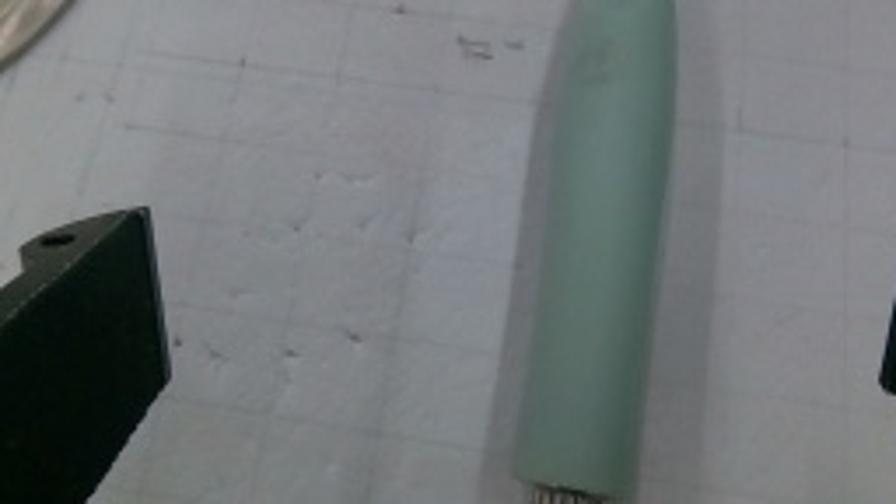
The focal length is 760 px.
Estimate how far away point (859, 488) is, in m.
0.156
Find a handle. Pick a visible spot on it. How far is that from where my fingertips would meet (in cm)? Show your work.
Where the fingertips would meet: pixel (513, 249), depth ≈ 11.4 cm
Handle: pixel (603, 215), depth ≈ 14.9 cm
Forward = object depth - fingertip depth = 14.9 - 11.4 = 3.5 cm
Right of the fingertips ≈ 2.1 cm
Down from the fingertips ≈ -0.4 cm
Total distance = √(forward² + right² + down²) = √(3.5² + 2.1² + (-0.4)²) = 4.1 cm
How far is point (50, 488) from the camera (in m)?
0.068
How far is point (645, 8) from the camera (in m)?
0.162
